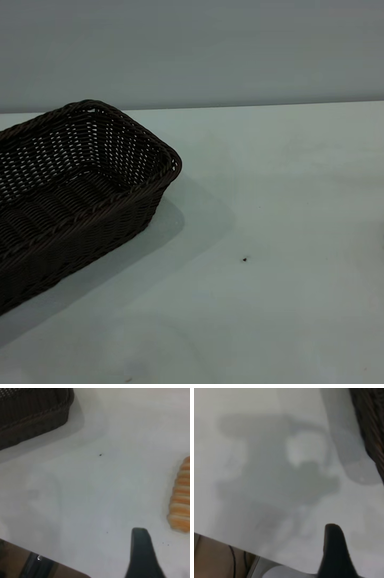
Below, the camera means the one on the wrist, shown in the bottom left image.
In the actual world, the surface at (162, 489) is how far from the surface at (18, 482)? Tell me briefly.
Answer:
32.0 centimetres or so.
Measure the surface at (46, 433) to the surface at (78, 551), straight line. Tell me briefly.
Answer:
Looks like 29.4 centimetres.
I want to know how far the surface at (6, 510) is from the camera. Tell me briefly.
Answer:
Estimated at 53.7 centimetres.
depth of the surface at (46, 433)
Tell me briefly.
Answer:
59.3 centimetres.
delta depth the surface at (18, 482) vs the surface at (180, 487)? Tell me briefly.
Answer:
Approximately 11.0 centimetres.
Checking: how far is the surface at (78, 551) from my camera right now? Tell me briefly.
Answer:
I'd say 47.6 centimetres.
